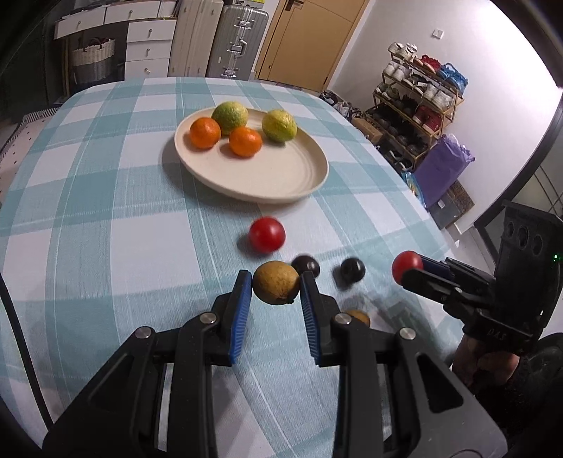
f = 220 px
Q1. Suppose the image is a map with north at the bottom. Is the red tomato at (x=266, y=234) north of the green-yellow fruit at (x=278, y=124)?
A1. Yes.

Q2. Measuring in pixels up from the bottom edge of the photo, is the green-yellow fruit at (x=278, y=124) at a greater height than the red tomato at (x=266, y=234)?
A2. Yes.

